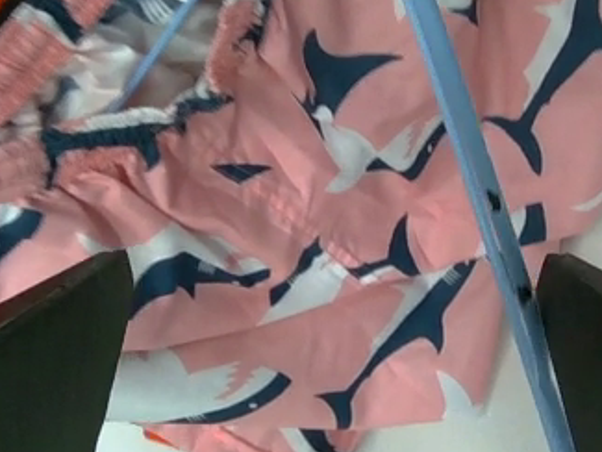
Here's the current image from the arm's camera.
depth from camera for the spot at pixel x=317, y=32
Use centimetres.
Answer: 33.9
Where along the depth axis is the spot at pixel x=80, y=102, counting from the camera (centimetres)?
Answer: 31.1
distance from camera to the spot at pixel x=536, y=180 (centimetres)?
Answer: 42.4
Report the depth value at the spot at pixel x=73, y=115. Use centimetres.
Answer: 31.2
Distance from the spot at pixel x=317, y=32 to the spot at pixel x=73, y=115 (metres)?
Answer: 0.118
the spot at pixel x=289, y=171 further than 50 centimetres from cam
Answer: No.
